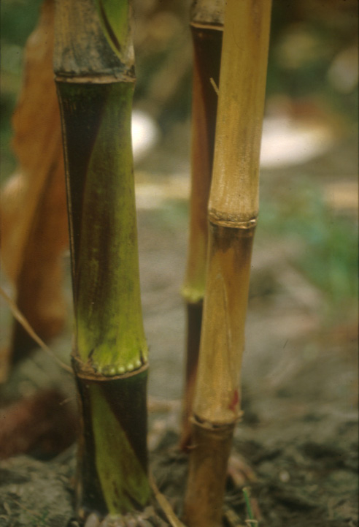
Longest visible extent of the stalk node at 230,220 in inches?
about 0.8 in
